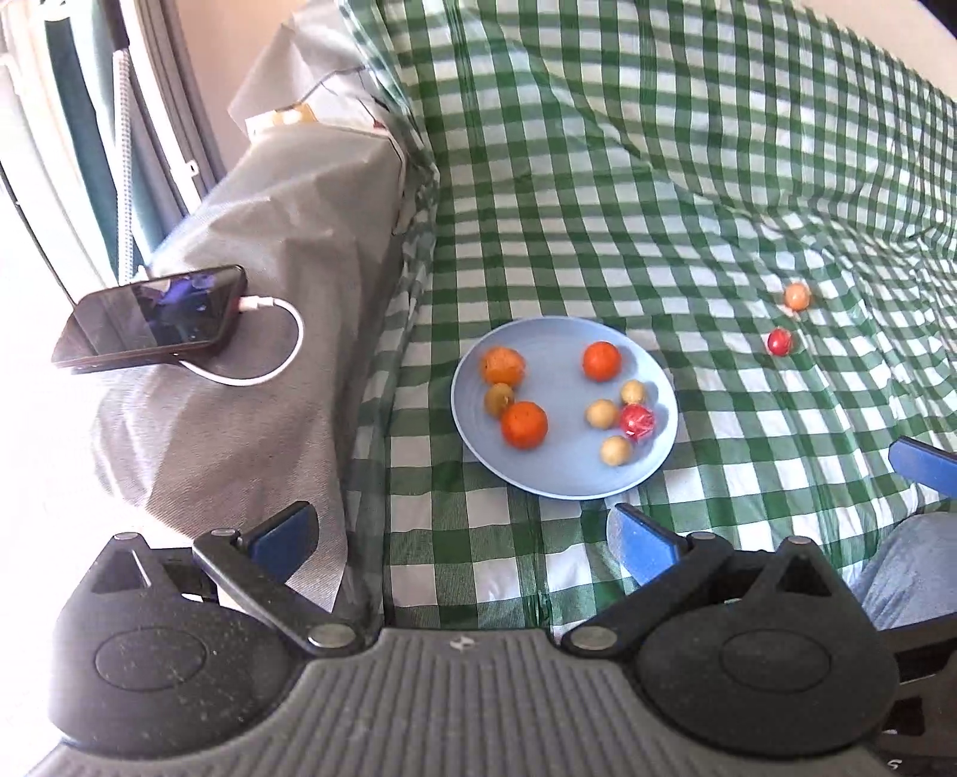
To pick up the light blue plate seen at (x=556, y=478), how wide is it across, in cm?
Just about 19.9 centimeters.
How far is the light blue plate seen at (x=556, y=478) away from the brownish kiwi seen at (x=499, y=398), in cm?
Approximately 8.2 centimeters.
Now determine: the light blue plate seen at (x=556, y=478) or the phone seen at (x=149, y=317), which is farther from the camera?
The more distant is the light blue plate.
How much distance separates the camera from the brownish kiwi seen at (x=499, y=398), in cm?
Roughly 37.3 centimeters.
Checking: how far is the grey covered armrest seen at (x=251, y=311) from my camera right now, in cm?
Roughly 25.7 centimeters from the viewpoint.
